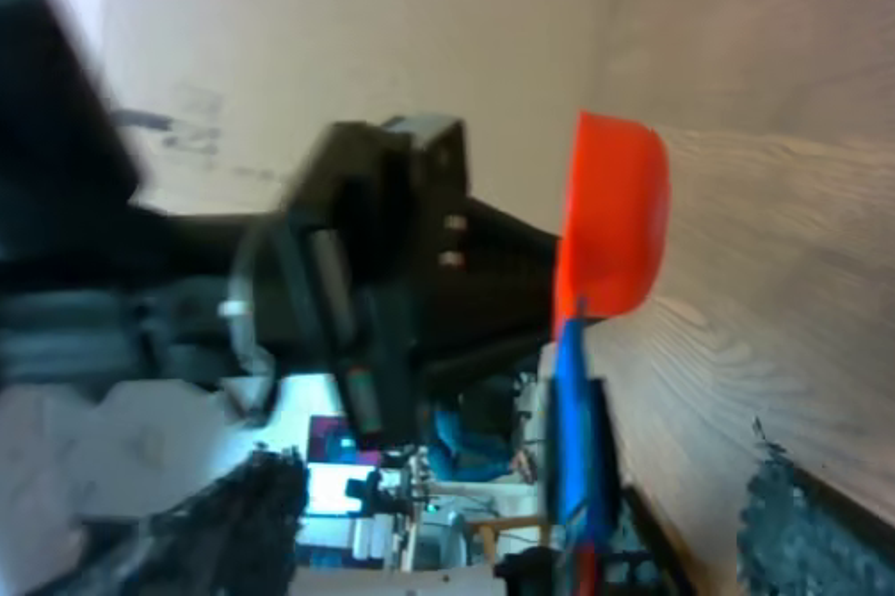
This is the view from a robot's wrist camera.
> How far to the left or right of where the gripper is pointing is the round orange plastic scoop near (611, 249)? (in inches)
My estimate is 0.8 in to the right.
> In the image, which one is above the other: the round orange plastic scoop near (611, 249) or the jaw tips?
In the image, the round orange plastic scoop near (611, 249) is above the jaw tips.
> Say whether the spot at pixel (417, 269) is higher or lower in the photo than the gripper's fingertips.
In the photo, the spot at pixel (417, 269) appears higher than the gripper's fingertips.
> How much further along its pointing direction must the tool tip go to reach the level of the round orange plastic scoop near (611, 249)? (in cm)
6.7 cm.
